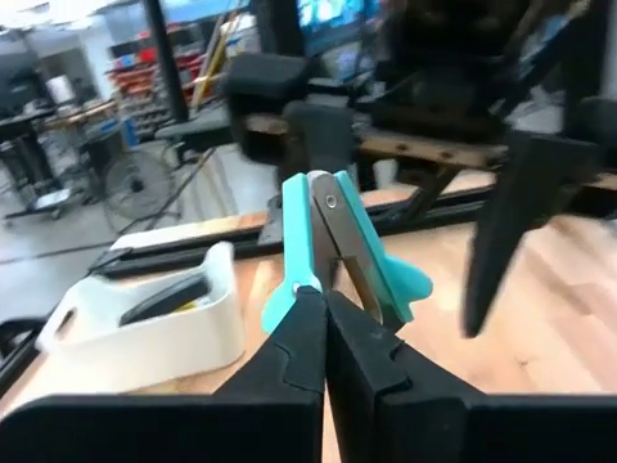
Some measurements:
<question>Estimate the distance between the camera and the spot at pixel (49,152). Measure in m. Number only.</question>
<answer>3.76</answer>
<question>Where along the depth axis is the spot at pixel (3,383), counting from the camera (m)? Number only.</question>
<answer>0.49</answer>
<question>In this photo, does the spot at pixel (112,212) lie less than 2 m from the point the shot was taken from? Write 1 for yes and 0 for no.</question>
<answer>0</answer>
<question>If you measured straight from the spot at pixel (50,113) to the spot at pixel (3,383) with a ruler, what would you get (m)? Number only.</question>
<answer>3.84</answer>
